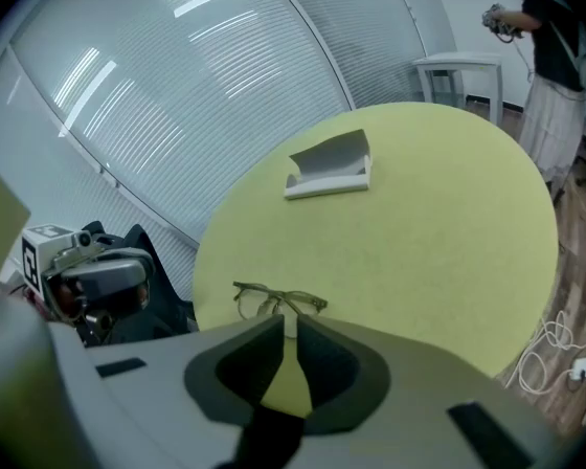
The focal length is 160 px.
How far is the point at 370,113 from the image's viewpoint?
415 mm

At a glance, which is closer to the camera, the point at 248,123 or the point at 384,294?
the point at 384,294

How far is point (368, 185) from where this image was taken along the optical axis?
22.6 centimetres

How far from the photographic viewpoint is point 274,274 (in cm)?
22.2

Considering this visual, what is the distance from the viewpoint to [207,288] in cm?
28.4

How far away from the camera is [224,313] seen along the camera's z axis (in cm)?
22.2

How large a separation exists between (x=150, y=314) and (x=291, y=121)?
3.258ft

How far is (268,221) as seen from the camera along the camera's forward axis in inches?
12.41

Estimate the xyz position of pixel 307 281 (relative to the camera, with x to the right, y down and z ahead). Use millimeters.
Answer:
(18, 58, 191)

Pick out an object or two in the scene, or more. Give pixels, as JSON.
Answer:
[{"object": "glasses", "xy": [277, 298]}]

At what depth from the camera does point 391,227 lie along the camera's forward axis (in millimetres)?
174

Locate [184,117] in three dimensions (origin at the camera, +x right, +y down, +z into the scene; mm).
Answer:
(-416, -459, 454)

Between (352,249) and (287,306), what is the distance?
10.4 centimetres

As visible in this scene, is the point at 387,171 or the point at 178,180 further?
the point at 178,180

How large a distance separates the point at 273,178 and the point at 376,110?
42.1 cm

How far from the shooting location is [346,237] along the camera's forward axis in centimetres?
20.1

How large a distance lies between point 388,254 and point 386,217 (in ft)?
0.179

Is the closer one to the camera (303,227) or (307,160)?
(303,227)
